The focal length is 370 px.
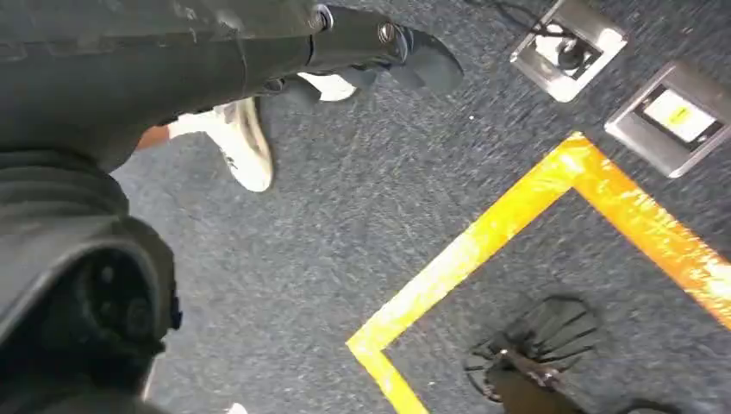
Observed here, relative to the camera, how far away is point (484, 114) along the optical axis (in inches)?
24.01

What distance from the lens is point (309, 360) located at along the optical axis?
2.812ft

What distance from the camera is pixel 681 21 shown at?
48.3 centimetres

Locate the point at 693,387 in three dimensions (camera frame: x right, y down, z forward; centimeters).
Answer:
(44.9, 25.0, 51.1)

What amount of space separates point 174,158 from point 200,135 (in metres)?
0.124

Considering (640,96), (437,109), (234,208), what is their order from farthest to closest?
1. (234,208)
2. (437,109)
3. (640,96)

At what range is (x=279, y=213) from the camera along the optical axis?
0.840 m

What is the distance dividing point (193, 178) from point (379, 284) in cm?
58.1

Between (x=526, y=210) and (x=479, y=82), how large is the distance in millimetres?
224

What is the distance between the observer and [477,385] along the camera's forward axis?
25.83 inches

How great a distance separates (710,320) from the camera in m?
0.495

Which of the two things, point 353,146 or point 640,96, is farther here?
point 353,146

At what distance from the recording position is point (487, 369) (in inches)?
24.83

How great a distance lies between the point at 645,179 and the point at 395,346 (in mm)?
518

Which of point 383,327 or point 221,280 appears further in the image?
point 221,280

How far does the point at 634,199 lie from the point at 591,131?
0.375ft

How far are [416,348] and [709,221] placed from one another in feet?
1.648

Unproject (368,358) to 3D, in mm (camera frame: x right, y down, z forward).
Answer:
(-7, 316, 778)

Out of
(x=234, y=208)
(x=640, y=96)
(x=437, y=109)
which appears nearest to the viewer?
(x=640, y=96)

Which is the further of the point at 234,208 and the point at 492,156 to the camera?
the point at 234,208

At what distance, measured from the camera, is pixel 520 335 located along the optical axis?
0.606m

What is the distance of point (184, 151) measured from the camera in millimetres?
973

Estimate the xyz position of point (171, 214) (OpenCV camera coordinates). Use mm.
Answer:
(-561, 16, 1031)
